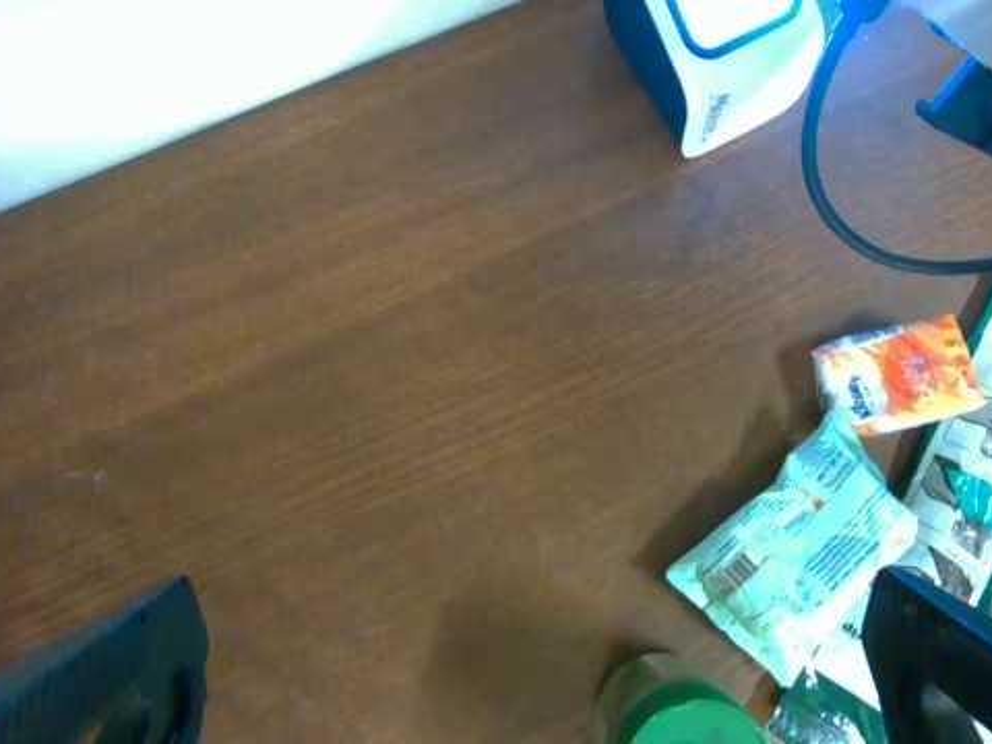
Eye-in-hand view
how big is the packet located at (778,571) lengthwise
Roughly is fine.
Approx. 111mm.

